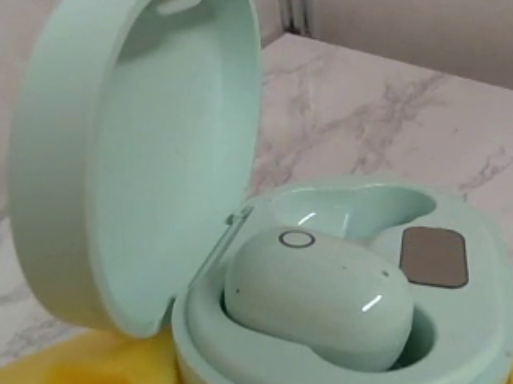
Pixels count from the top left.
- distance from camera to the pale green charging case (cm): 8
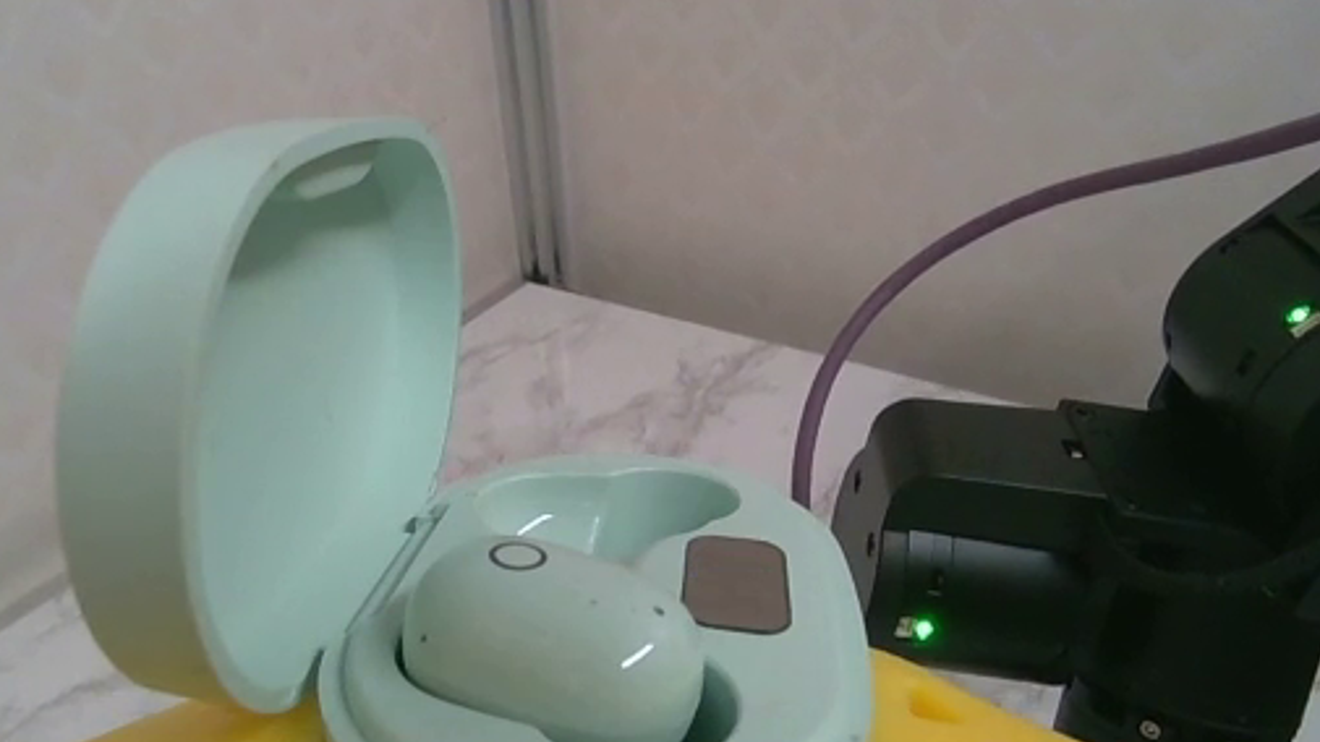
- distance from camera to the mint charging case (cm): 8
